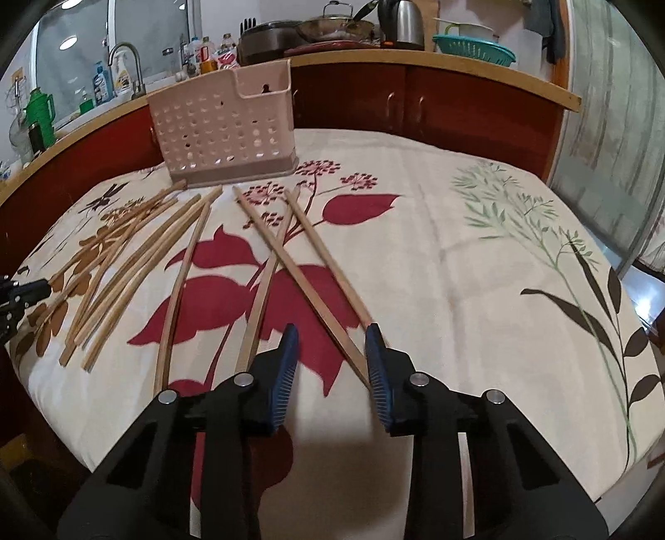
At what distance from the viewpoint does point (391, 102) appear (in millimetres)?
542

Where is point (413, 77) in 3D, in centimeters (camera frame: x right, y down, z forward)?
(19.3, -45.8, 46.8)

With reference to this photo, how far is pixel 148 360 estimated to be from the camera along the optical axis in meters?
0.124

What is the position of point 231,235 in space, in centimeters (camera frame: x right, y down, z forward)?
(-9.0, -2.8, 21.2)

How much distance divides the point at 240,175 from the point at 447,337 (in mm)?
285

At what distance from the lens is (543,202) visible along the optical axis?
25.8 centimetres

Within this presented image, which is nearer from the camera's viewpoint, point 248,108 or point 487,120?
point 248,108

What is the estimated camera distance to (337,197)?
25.1 centimetres

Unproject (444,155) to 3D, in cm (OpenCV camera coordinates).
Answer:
(17.4, -17.6, 35.0)

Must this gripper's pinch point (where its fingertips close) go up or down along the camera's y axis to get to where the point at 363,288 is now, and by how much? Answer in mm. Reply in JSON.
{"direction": "up", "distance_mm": 23}

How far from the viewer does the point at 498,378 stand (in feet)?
0.365

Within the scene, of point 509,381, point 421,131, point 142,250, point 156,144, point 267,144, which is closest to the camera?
point 509,381

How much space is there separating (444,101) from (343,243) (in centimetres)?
52.4

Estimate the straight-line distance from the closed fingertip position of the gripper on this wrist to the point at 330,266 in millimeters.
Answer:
61

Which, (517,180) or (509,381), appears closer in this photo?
(509,381)

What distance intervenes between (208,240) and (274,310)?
0.107 metres

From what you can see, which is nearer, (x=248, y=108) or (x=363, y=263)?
(x=363, y=263)

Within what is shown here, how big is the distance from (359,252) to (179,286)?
0.136 metres

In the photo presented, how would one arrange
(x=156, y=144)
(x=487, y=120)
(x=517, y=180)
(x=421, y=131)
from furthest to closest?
(x=156, y=144), (x=421, y=131), (x=487, y=120), (x=517, y=180)

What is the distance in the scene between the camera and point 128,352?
0.126 metres

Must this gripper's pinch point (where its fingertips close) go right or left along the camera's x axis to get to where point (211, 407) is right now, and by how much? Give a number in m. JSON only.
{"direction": "left", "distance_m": 0.036}

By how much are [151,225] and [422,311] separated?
0.289 m

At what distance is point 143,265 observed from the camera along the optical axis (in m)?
0.188

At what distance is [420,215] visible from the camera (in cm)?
22.3

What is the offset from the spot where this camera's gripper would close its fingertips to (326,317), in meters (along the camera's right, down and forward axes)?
(-0.005, -0.007, 0.017)

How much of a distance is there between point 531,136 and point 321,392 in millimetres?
623

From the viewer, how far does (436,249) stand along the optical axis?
19.0 cm
